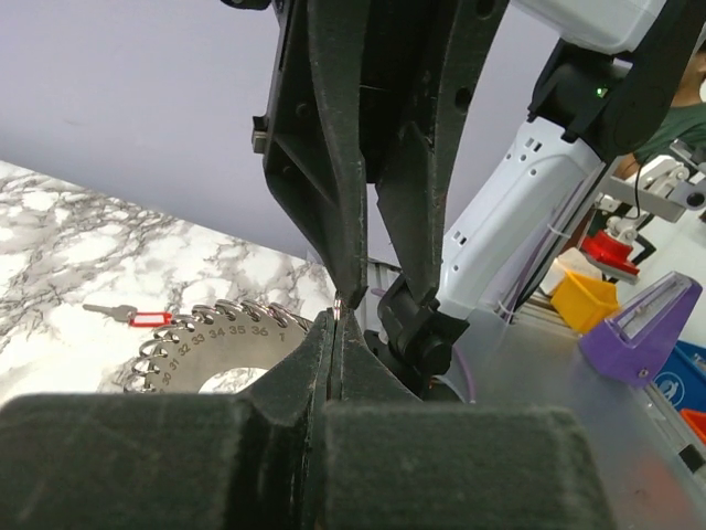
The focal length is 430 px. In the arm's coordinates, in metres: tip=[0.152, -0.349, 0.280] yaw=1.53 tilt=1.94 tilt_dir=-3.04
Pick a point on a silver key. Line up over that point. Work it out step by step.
Silver key: pixel (121, 314)
Where the gripper would land: below the picture
Error right in the picture ≈ -0.176 m
Error up in the picture ≈ 0.266 m
Picture right, in the arm's axes = (cos(yaw), sin(yaw)) = (cos(1.53), sin(1.53)) = (0.041, 0.999)
Picture up, in the arm's axes = (-sin(yaw), cos(yaw)) = (-0.999, 0.041)
Move = error right * picture right + error up * picture up = -0.176 * (0.041, 0.999) + 0.266 * (-0.999, 0.041) = (-0.273, -0.165) m
New position = tip + move = (0.152, -0.349) + (-0.273, -0.165) = (-0.121, -0.514) m
Distance to move = sqrt((-0.273)^2 + (-0.165)^2) = 0.319 m
Already lined up (within 0.02 m)? 0.319 >= 0.02, so no
